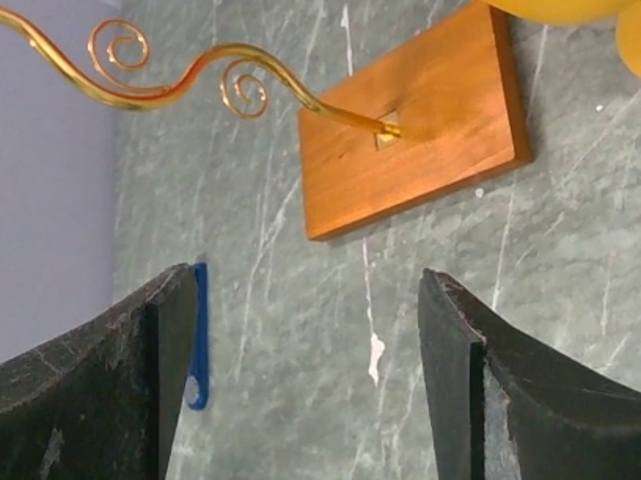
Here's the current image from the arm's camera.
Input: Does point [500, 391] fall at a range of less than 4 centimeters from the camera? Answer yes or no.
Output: No
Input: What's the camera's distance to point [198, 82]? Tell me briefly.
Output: The depth is 79.5 centimeters.
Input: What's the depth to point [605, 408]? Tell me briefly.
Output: 7.1 centimeters, roughly.
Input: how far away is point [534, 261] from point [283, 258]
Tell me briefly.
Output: Best guess: 26.7 centimeters.
